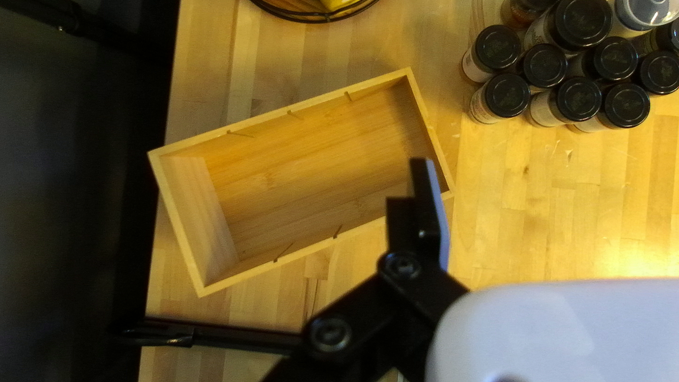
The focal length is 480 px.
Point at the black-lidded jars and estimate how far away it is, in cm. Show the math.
Position in the image: (580, 19)
Endpoints: (550, 7), (586, 49)
Span in the image = sqrt((586 - 550)^2 + (49 - 7)^2) = 55 px
Actual span: about 5.1 cm
Distance = focal length * actual span / span in the image = 480 * 5.1 / 55 = 44.5 cm
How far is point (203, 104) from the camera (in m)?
0.588
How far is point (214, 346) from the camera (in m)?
0.561
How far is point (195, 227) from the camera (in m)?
0.482
